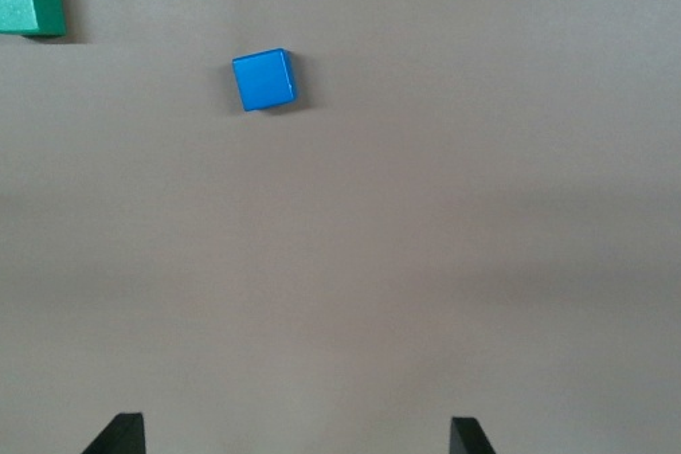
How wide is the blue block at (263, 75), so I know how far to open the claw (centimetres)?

Best guess: 5.3 cm.

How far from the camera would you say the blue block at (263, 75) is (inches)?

Close to 19.3 in.

